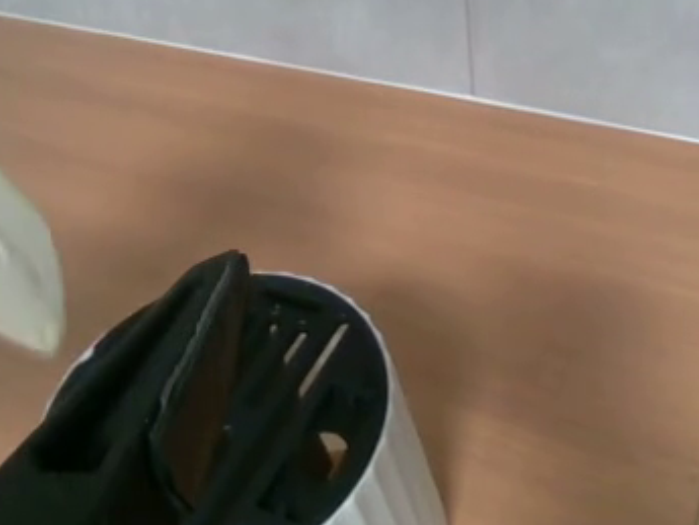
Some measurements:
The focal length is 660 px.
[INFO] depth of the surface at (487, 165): 658 mm
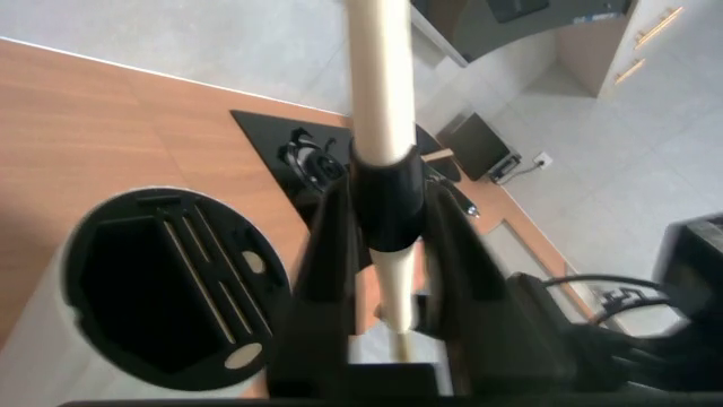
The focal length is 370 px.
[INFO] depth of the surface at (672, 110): 1680 mm
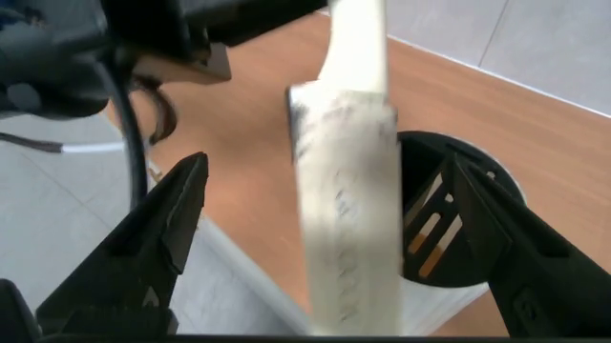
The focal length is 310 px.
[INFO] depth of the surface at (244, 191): 530 mm
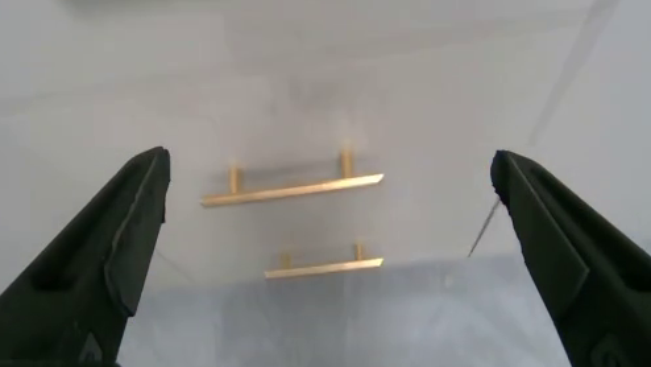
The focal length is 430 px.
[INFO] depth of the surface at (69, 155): 305 mm
